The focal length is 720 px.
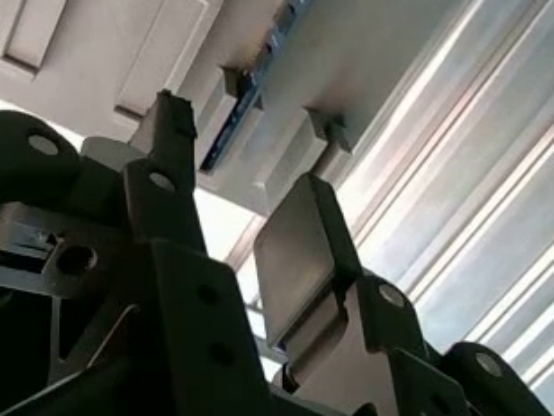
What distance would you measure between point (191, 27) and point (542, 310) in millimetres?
207

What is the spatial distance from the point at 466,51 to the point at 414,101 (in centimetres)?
2.5

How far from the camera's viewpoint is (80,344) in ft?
0.345

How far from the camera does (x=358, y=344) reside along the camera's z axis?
0.115 metres

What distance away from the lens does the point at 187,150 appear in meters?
0.133

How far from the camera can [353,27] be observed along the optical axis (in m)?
0.258

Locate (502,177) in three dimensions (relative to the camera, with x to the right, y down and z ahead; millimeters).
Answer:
(90, -12, 301)

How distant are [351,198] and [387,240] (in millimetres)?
27

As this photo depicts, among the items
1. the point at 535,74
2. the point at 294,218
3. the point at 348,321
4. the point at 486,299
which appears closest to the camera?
the point at 348,321

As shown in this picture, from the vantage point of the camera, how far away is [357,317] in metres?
0.120

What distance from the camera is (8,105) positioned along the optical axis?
10.54 inches

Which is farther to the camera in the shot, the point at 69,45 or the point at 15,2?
the point at 69,45

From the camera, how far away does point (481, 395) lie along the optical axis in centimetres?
12.3

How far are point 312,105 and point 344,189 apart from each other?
1.72 inches

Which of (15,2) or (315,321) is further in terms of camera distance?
(15,2)

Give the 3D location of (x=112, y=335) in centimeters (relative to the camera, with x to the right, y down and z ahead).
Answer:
(-2.3, 1.8, 9.6)

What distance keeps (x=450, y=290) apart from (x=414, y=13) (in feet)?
0.428

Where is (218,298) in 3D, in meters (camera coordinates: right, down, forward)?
(-0.008, 0.012, 0.092)

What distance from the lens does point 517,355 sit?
0.352m

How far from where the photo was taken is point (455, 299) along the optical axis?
333mm

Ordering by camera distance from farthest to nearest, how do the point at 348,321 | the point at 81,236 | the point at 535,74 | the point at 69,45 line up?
the point at 535,74 → the point at 69,45 → the point at 348,321 → the point at 81,236

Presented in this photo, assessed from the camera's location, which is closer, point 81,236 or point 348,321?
point 81,236
